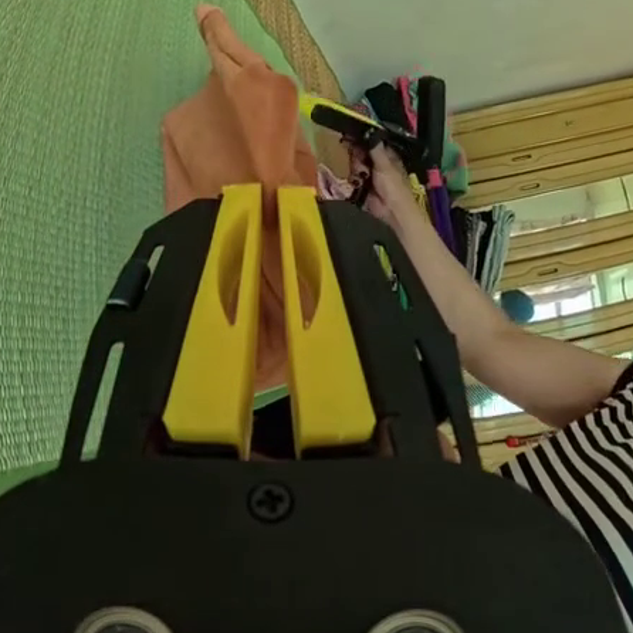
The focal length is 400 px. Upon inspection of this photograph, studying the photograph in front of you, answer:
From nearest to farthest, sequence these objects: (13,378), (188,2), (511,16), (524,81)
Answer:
(13,378) → (188,2) → (511,16) → (524,81)

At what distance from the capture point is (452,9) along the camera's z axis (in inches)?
53.94

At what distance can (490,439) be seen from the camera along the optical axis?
7.776 feet

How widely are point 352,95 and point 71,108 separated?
1984 mm

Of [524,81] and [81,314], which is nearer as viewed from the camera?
[81,314]

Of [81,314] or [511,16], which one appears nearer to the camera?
[81,314]

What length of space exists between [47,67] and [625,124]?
9.926 ft

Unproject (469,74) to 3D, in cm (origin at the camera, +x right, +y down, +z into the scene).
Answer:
(92.2, -131.1, 191.1)

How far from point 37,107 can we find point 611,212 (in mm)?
2845

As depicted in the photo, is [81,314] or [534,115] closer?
[81,314]

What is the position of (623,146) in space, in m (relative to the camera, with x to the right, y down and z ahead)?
(2.033, -0.919, 2.008)

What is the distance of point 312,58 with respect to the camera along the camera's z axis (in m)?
1.43

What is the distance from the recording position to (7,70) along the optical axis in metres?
0.27

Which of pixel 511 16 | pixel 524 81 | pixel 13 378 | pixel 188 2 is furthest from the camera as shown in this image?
pixel 524 81

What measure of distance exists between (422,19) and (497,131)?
1063 millimetres

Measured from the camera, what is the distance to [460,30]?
1.52 meters

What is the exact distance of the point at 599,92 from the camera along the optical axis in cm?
201.5

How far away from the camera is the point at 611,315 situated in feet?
7.12

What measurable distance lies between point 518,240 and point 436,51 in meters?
1.23

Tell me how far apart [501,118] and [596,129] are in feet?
2.17

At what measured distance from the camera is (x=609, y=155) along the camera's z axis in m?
2.04

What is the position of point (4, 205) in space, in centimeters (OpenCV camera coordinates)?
(-29.5, -8.8, 29.5)

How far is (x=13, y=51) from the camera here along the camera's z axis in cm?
27.4
